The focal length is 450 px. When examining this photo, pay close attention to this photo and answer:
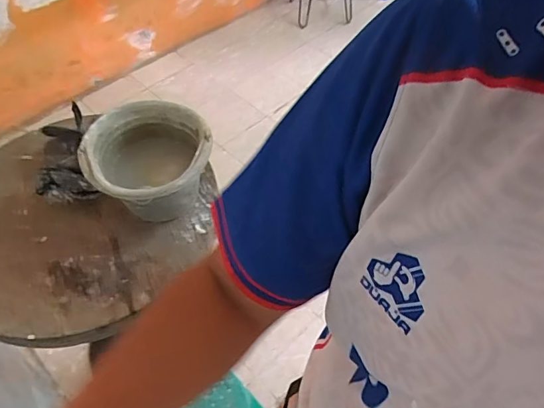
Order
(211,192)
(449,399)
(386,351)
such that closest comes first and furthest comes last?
(449,399) → (386,351) → (211,192)

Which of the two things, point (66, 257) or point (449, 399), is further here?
point (66, 257)

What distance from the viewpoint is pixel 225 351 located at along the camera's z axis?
15.47 inches

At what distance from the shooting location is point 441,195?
22.0 cm

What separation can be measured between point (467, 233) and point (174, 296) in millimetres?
258

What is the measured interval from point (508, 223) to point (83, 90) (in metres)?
2.63

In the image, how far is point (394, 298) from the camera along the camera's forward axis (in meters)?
0.25

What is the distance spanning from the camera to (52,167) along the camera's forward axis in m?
1.01

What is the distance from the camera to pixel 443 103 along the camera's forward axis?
0.22 metres

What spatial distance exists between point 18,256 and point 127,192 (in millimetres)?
305

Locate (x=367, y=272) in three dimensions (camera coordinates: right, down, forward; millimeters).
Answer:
(56, 40, 261)

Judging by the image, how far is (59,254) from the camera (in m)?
0.94

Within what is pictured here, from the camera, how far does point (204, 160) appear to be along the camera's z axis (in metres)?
0.87

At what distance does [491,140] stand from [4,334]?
0.89 m

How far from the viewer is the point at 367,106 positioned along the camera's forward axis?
0.777ft

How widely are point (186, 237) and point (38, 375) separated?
0.88 metres

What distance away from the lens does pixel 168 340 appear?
38.0 cm

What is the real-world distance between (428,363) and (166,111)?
84.4 centimetres

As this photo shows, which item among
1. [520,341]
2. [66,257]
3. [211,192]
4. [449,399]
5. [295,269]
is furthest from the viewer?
[211,192]

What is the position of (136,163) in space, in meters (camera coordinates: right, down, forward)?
(-0.280, -0.084, 0.952)

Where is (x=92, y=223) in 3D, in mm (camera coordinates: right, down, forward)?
(-381, 41, 979)

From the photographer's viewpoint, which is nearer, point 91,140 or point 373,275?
point 373,275

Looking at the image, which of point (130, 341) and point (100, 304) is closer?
point (130, 341)
